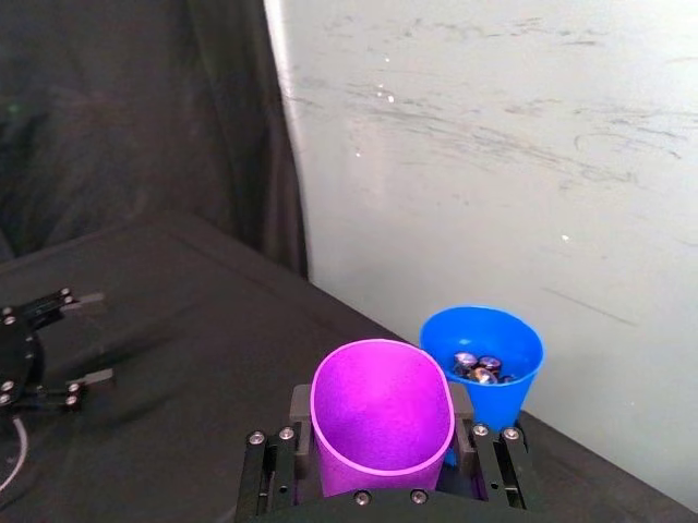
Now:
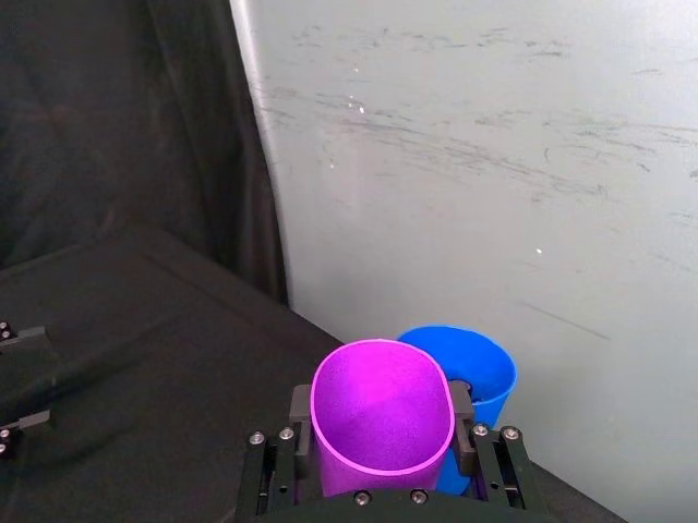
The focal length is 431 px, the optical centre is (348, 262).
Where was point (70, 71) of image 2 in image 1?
[111, 58]
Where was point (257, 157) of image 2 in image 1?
[284, 146]
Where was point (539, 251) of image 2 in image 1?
[565, 237]
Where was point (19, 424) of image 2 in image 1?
[86, 380]
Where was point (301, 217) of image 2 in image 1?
[325, 205]
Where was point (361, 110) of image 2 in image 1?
[390, 99]
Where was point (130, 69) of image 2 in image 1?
[167, 57]
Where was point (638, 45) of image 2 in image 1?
[675, 33]
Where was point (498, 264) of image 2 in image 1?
[524, 251]
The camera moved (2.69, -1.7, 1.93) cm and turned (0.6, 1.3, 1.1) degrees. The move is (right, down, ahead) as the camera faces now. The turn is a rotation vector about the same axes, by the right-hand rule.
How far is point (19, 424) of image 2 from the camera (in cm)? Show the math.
In image 1: (86, 380)
Lens distortion: small
Corrected for the turn = (86, 380) rotated by (-0.6, -1.3, -1.1) degrees = (74, 392)
Disparity in x = 74 − 19 = 55 px
Pixels from centre = 74 − 348 = -274 px
Depth = (focal length × move right − pixels from centre × move ahead) ÷ disparity = (431 × 2.69 − (-274) × 1.93) ÷ 55 = (1159.39 − (-528.82)) ÷ 55 = 1688.21 ÷ 55 = 30.7 cm
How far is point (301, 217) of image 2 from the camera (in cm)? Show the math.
In image 1: (325, 205)
Lens distortion: small
Corrected for the turn = (325, 205) rotated by (-0.6, -1.3, -1.1) degrees = (314, 210)
Disparity in x = 314 − 301 = 13 px
Pixels from centre = 314 − 348 = -34 px
Depth = (focal length × move right − pixels from centre × move ahead) ÷ disparity = (431 × 2.69 − (-34) × 1.93) ÷ 13 = (1159.39 − (-65.62)) ÷ 13 = 1225.01 ÷ 13 = 94.2 cm
